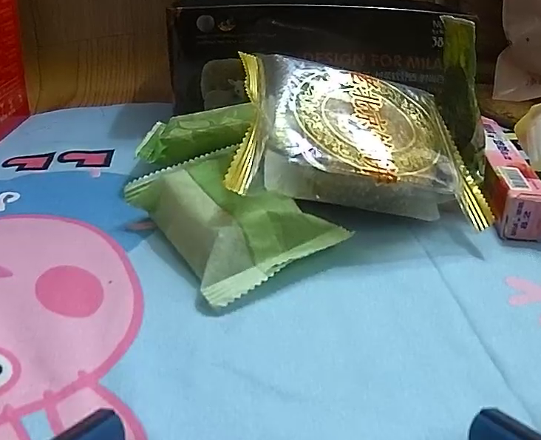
[request] Compared to the spot at (194, 364), how much farther from the lens is the spot at (203, 80), in centimeters?
[reply] 16.6
[request] In this picture, how far from the camera is the spot at (471, 173), in centimeters?
[reply] 26.0
[request] Estimate the camera's range to the spot at (135, 222). I need it in centimeters.
[reply] 25.5
[request] Distance, the spot at (135, 222) to the spot at (203, 80), in centimeters?
[reply] 12.5
[request] Camera-wise, the spot at (485, 350) or the spot at (476, 134), which is closer?
[reply] spot at (485, 350)
[request] how far is the spot at (194, 364) from the spot at (471, 173) in real life
I need it in centimeters.
[reply] 16.7
